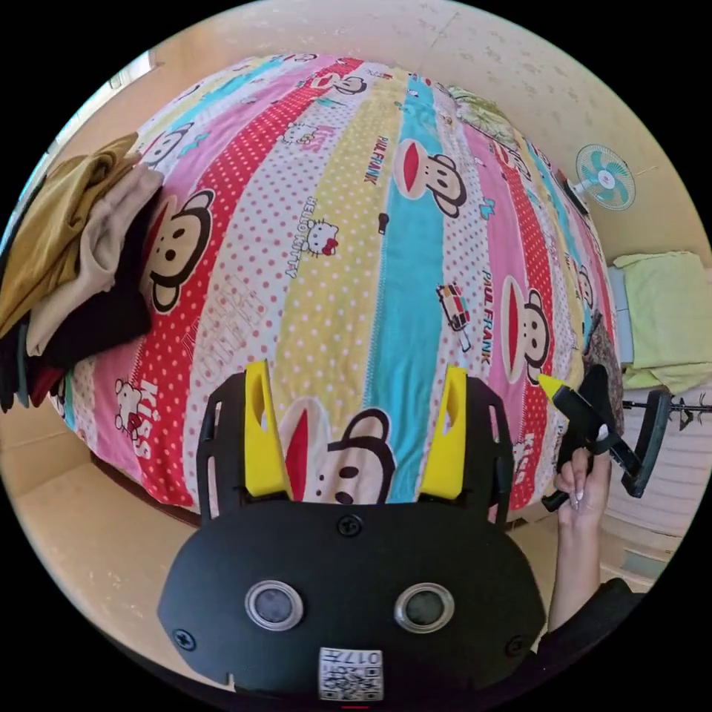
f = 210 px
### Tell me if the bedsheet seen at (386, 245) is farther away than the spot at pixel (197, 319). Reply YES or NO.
YES.

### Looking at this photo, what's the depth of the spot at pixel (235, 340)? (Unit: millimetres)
196 millimetres.

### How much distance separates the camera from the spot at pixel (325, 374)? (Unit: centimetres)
22 centimetres.

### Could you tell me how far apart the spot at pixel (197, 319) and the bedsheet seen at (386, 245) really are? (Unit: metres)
0.24 metres.

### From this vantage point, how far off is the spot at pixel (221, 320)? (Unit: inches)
8 inches.

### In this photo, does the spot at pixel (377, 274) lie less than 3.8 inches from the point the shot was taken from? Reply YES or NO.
NO.

